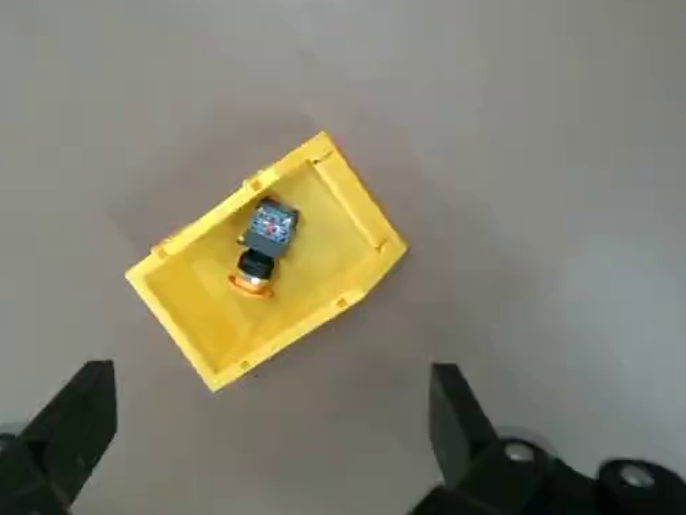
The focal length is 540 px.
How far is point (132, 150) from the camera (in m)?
0.465
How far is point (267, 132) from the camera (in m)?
0.447
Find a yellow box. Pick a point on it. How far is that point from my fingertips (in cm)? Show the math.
Where the fingertips would meet: at (275, 371), depth: about 15.6 cm
Yellow box: at (346, 245), depth: about 44.8 cm
Ahead = object depth - fingertip depth = 44.8 - 15.6 = 29.2 cm
Right of the fingertips: about 4.4 cm
Down from the fingertips: about -1.0 cm
Total distance = sqrt(ahead^2 + right^2 + down^2) = sqrt(29.2^2 + 4.4^2 + (-1.0)^2) = 29.5 cm
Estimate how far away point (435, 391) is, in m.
0.135
